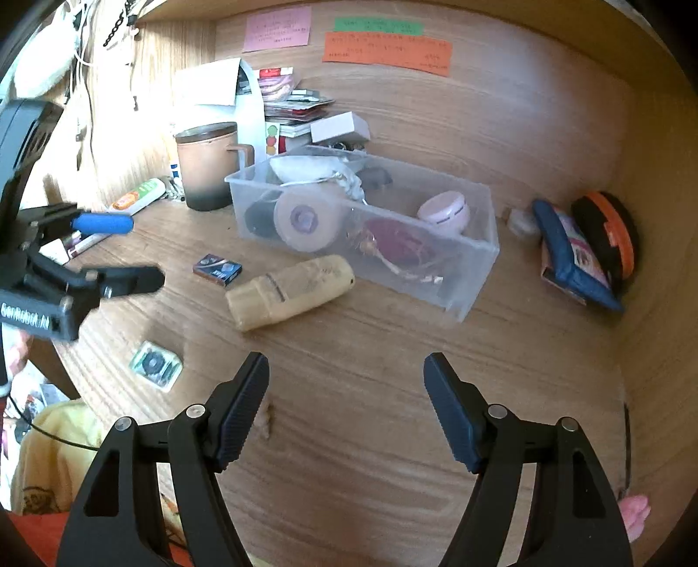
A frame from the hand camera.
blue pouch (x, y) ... x=567, y=257
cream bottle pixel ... x=289, y=289
